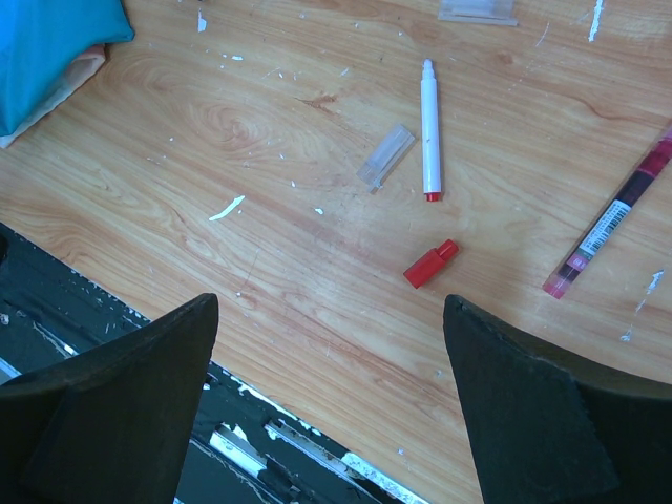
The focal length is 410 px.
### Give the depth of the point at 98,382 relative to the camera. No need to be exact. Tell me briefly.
The depth of the point at 98,382 is 7 cm.

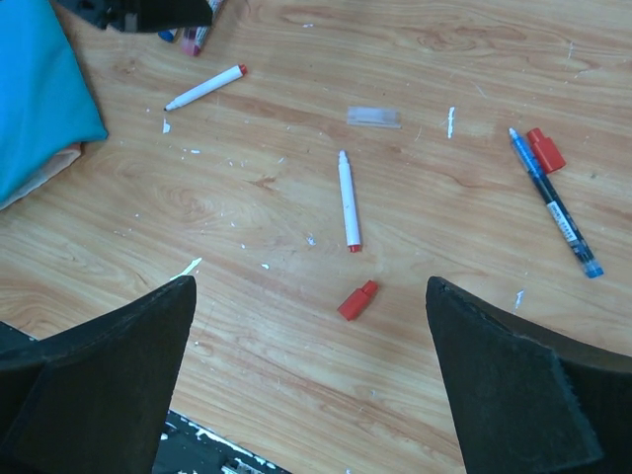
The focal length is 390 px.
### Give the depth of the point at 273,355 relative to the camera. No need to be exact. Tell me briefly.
The depth of the point at 273,355 is 30 cm.

